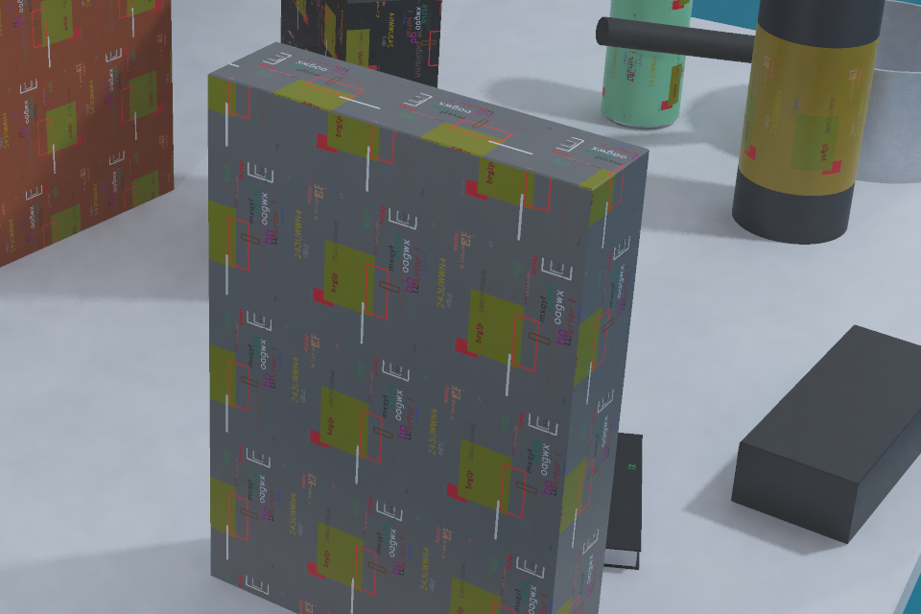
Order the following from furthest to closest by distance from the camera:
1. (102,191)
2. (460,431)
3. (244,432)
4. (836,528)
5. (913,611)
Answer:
1. (913,611)
2. (102,191)
3. (836,528)
4. (244,432)
5. (460,431)

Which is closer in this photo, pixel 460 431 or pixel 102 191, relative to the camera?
pixel 460 431

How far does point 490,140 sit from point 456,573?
22.5 cm

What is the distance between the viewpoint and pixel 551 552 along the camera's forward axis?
3.070ft

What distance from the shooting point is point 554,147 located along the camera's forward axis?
0.880 m

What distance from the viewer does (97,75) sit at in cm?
138.3

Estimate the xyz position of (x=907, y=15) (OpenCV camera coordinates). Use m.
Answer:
(0.377, -0.246, 1.671)

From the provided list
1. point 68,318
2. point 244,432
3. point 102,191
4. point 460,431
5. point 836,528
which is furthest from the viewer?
point 102,191

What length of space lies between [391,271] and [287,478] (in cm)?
14.9

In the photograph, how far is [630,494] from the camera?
114.1 cm

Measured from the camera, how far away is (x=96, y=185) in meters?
1.419

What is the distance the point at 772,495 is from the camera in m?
1.146

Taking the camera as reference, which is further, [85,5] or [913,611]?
[913,611]

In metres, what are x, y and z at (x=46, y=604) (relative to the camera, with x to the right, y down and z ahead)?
(-0.218, 0.157, 1.043)

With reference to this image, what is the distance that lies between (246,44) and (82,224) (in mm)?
389

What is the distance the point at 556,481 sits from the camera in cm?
91.7

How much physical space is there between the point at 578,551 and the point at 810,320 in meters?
0.460

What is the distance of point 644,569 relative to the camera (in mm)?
1101

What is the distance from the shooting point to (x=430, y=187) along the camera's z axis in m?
0.889

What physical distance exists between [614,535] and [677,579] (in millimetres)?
43

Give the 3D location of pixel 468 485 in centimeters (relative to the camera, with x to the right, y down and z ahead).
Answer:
(0.4, 8.6, 94.7)

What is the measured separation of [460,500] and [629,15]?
0.734 m

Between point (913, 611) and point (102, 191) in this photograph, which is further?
point (913, 611)
